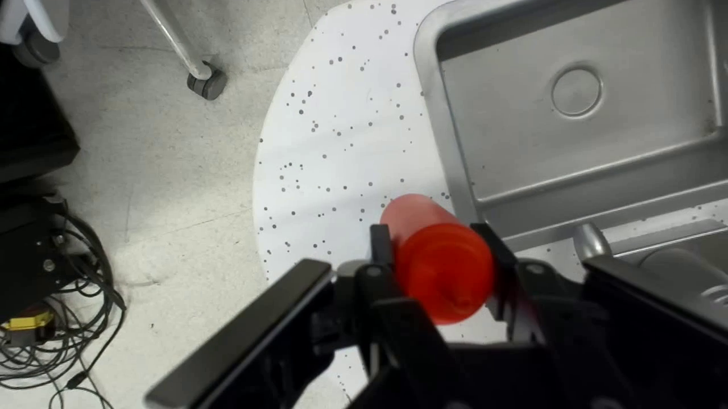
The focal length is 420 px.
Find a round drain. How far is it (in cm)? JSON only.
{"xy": [576, 91], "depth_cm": 34.1}
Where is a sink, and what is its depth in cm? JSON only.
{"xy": [511, 130], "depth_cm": 35.2}
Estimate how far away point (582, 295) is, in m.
0.122
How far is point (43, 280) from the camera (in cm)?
85.0
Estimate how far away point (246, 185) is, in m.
0.881
